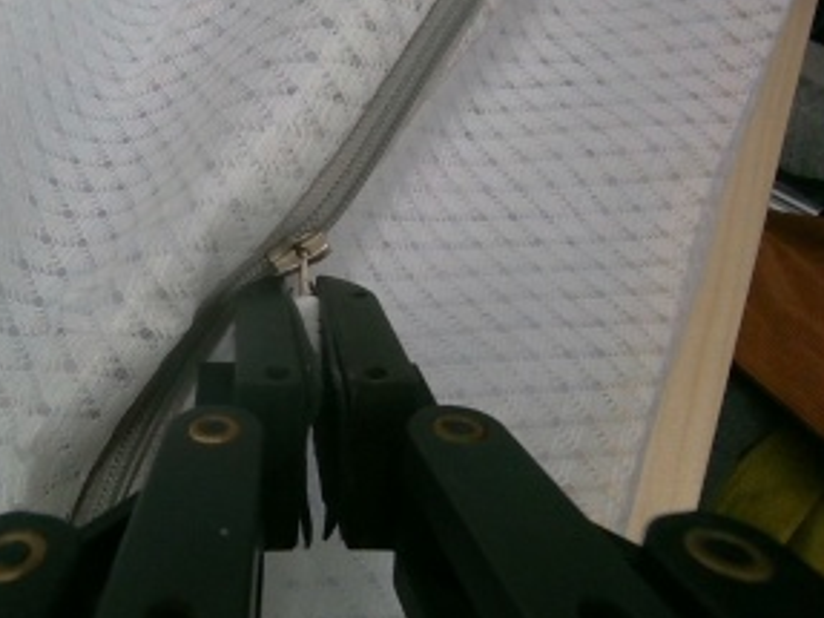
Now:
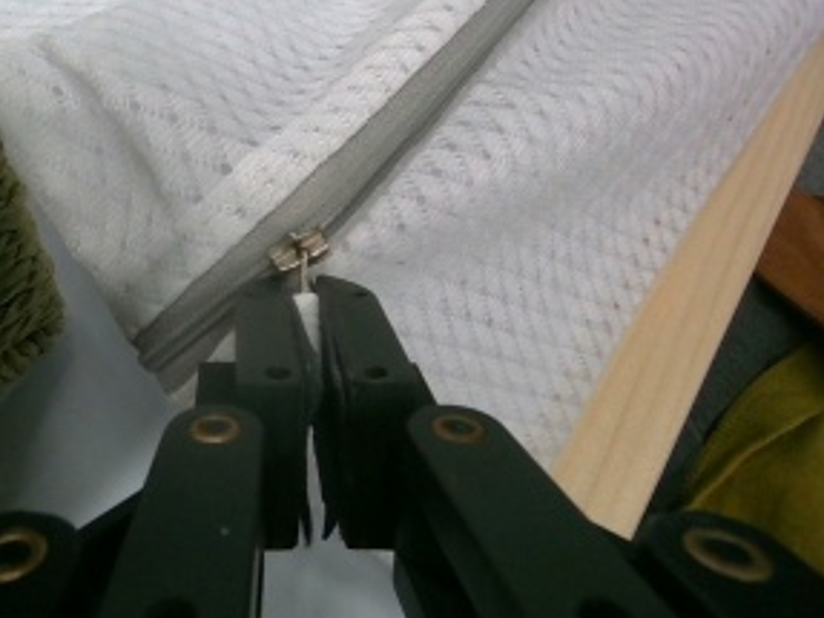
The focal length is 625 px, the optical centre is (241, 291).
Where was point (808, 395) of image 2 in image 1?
[789, 493]
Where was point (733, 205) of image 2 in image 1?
[688, 330]
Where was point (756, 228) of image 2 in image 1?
[718, 356]
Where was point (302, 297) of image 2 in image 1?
moved
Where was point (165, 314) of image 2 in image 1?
moved
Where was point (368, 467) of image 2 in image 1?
on the gripper
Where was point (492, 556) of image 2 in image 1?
on the gripper
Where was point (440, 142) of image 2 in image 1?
hidden
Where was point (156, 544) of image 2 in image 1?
on the gripper
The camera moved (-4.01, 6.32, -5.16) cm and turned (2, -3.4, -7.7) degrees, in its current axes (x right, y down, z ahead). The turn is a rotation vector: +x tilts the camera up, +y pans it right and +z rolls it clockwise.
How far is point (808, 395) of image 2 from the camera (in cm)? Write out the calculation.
In image 1: (789, 493)
Lens distortion: small
Corrected for the turn = (789, 493) rotated by (-2, 3.4, 7.7) degrees = (830, 609)
Disparity in y = 609 − 395 = 214 px
Pixels from centre = 609 − 291 = 318 px
Depth = (focal length × move down − pixels from centre × move ahead) / disparity = (625 × 6.32 − 318 × (-5.16)) / 214 = (3950 − (-1640.88)) / 214 = 5590.88 / 214 = 26.1 cm
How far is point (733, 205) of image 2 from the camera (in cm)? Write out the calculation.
In image 1: (688, 330)
Lens distortion: small
Corrected for the turn = (688, 330) rotated by (-2, 3.4, 7.7) degrees = (737, 419)
Disparity in y = 419 − 205 = 214 px
Pixels from centre = 419 − 291 = 128 px
Depth = (focal length × move down − pixels from centre × move ahead) / disparity = (625 × 6.32 − 128 × (-5.16)) / 214 = (3950 − (-660.48)) / 214 = 4610.48 / 214 = 21.5 cm
